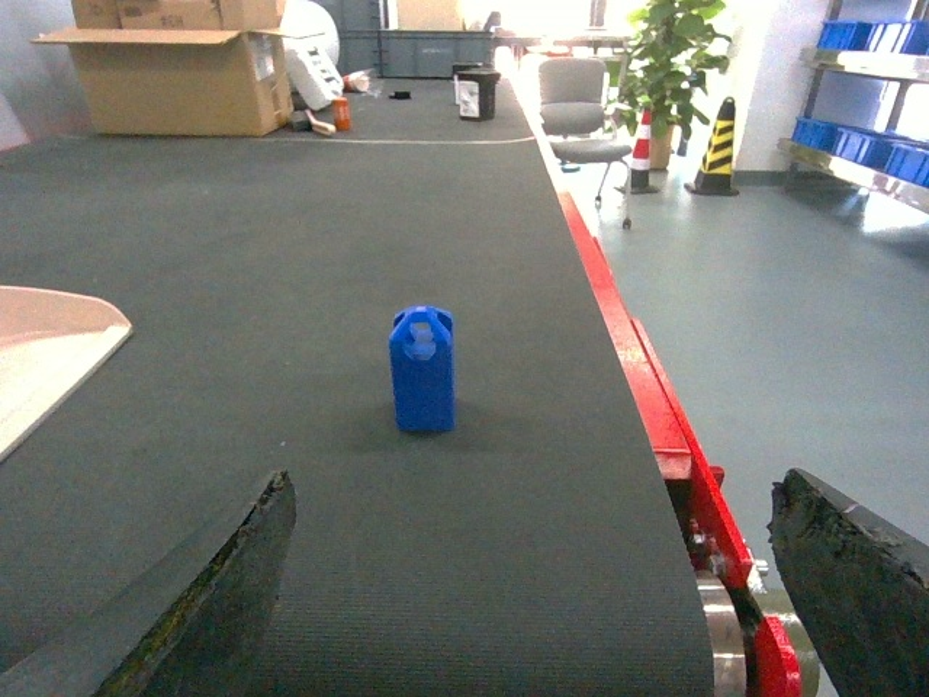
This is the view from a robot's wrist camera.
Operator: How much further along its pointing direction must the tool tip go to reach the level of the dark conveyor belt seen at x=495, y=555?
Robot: 17.6 cm
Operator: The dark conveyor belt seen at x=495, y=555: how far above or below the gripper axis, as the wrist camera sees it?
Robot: Down 21.6 cm
